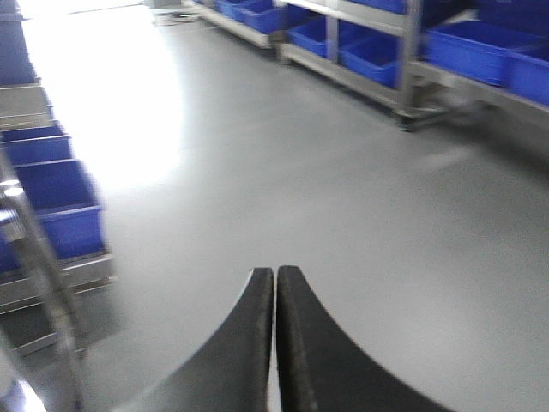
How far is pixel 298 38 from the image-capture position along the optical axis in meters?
3.153

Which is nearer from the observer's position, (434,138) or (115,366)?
(115,366)

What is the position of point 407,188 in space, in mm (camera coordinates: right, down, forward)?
(605, -16, 1918)

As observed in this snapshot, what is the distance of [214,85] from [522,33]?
193.7 cm

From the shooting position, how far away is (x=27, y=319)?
4.425ft

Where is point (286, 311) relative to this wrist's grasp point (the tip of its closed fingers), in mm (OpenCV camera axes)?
(3, -4, -29)

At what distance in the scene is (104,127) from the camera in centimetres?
256.3

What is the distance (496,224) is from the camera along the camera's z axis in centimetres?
169.1

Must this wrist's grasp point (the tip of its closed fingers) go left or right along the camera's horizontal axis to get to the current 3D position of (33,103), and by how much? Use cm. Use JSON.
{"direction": "left", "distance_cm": 53.3}

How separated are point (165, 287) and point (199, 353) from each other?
4.822ft

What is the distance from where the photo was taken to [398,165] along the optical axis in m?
2.086

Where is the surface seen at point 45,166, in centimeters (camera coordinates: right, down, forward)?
(-75.3, -8.5, 140.5)

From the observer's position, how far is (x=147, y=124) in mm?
2580

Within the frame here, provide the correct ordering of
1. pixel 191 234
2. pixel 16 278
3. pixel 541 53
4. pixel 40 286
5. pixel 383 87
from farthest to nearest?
pixel 383 87 > pixel 541 53 > pixel 191 234 > pixel 16 278 > pixel 40 286

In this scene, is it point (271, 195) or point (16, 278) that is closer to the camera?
point (16, 278)

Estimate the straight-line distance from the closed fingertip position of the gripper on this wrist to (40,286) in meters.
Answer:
1.123

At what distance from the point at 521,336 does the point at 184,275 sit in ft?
3.570

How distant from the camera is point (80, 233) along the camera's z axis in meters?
1.229

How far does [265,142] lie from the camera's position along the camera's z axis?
2.341 metres

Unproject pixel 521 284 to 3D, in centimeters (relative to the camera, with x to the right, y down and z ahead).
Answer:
(82.7, 31.0, 143.0)

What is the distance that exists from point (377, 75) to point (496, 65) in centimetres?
76.9

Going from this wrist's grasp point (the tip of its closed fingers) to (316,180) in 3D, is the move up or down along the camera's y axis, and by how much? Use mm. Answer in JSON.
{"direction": "up", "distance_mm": 84}

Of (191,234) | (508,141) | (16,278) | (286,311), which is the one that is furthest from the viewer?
(508,141)

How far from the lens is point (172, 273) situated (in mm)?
1523

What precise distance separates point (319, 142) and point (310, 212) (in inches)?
24.93

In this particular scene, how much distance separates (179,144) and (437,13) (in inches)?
59.39

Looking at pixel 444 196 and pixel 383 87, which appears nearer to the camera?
pixel 444 196
